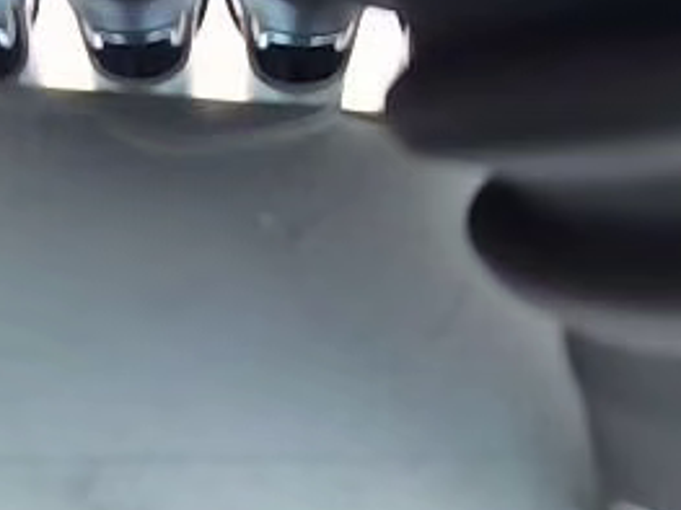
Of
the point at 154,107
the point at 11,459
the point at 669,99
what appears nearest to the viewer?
the point at 669,99

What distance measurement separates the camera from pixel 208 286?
0.086 metres

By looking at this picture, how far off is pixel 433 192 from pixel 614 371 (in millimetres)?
36

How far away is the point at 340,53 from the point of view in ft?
0.421

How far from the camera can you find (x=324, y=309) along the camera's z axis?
0.283ft

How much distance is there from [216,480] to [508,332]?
3.7 cm

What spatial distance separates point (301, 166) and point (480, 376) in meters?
0.032

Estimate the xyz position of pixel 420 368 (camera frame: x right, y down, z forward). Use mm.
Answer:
(9, 13, 86)

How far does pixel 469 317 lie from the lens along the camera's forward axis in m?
0.090

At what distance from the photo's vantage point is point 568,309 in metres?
0.061

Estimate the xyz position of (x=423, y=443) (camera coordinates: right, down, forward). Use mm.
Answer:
(9, 20, 83)

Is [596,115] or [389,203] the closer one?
[596,115]

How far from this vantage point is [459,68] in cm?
5.9

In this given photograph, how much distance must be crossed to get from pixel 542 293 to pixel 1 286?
0.185ft

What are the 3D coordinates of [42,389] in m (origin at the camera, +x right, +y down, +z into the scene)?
(-0.031, 0.014, 0.078)

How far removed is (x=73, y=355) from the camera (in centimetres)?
8.0

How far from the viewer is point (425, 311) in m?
0.089

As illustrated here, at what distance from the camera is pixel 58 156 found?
9.2 cm

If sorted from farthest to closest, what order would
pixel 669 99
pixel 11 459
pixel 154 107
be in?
pixel 154 107 > pixel 11 459 > pixel 669 99

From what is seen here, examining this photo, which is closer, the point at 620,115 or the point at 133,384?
the point at 620,115

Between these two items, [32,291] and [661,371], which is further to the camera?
[32,291]
